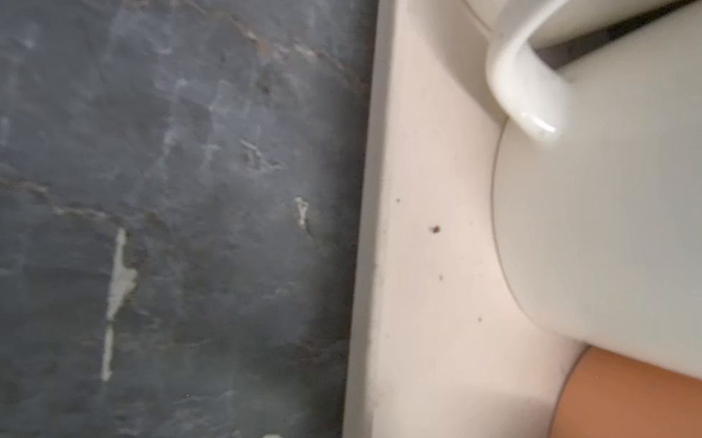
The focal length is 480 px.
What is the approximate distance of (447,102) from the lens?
0.135 meters

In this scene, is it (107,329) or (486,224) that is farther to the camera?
(486,224)

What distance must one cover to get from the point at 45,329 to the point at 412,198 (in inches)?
3.34

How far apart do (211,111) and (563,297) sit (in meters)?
0.097

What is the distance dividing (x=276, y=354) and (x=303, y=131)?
0.156 ft

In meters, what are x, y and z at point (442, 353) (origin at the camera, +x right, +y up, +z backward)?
(0.025, -0.034, -0.128)

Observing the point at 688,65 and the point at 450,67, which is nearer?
the point at 688,65

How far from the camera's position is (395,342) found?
12.0 centimetres

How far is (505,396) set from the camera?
5.60 inches

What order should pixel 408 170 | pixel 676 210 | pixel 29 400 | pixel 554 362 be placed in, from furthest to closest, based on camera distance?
pixel 554 362 → pixel 408 170 → pixel 676 210 → pixel 29 400

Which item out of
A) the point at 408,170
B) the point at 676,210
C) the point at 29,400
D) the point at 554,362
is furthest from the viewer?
the point at 554,362

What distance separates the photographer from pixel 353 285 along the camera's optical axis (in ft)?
0.385

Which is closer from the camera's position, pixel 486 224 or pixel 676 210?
pixel 676 210

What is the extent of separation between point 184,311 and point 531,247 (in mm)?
90

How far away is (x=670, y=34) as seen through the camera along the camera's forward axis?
0.106 meters

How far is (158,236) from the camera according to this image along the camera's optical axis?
9.3 cm

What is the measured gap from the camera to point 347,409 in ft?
0.372

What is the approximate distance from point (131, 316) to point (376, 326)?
0.053m

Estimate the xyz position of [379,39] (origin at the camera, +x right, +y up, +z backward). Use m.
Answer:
(0.007, 0.041, -0.124)

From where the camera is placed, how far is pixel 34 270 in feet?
0.267

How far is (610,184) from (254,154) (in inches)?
3.13

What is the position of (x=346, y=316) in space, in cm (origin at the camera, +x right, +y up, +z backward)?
(-0.1, -2.3, -11.6)

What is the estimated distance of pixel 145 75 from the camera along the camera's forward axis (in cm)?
9.4
